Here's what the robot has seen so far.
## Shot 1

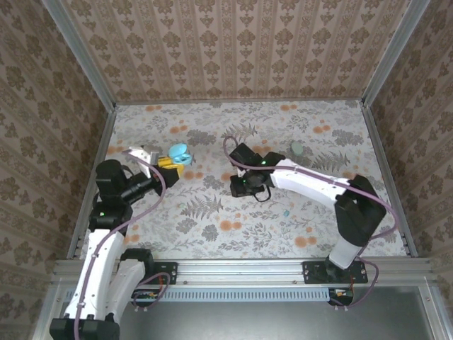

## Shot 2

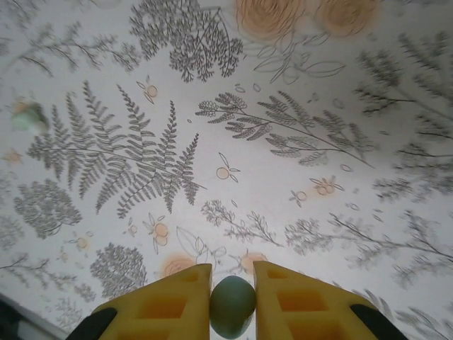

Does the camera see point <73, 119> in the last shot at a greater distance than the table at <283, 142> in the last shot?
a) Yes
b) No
a

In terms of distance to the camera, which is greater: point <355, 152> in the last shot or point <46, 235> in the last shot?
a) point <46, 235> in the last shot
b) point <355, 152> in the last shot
a

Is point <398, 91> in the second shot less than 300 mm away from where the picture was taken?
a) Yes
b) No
a

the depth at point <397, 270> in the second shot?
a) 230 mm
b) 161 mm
b

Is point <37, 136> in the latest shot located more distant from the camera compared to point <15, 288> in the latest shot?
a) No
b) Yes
a

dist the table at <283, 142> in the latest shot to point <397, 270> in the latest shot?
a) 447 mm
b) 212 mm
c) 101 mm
c

